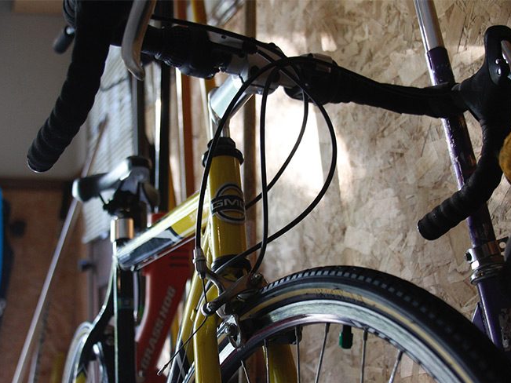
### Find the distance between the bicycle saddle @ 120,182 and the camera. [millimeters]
1504 mm

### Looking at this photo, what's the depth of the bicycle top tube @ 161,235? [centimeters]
129.2 cm

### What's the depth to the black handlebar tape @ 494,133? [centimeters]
86.9 cm

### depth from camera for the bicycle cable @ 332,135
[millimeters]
912 mm

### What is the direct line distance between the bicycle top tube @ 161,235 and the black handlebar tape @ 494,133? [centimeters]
60.9 cm

